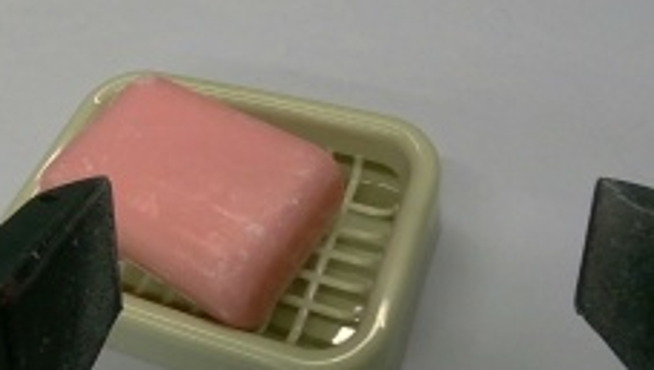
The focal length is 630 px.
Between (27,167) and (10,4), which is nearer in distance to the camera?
(27,167)

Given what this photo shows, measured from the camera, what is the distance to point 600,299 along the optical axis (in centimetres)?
9.7

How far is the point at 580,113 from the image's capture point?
22.4 centimetres

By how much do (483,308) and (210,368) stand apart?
0.081 m

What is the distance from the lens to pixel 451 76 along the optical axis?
240 mm

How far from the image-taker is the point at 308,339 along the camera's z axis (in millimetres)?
168

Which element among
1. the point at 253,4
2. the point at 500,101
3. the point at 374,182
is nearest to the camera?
the point at 374,182

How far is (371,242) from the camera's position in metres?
0.185

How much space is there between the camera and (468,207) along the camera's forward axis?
20.7 centimetres

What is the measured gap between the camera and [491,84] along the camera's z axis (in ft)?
0.773

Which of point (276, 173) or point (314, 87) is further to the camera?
point (314, 87)

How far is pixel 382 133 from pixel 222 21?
0.119 metres

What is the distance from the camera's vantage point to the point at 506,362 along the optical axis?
0.178 m

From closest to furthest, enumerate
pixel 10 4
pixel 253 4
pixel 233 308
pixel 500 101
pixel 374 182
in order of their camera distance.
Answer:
pixel 233 308 < pixel 374 182 < pixel 500 101 < pixel 253 4 < pixel 10 4

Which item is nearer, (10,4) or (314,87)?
(314,87)

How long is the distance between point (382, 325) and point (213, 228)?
4.9 centimetres

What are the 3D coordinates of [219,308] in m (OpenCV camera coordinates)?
(-0.027, 0.031, 0.156)

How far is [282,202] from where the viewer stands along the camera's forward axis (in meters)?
0.163

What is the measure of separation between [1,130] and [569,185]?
0.218 m

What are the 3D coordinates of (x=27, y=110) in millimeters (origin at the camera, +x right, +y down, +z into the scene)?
(-125, -31, 254)

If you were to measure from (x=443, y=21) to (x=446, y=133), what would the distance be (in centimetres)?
5.8

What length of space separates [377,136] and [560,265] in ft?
0.225

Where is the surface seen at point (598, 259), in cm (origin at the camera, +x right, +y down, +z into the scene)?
(4.1, 1.1, 9.7)
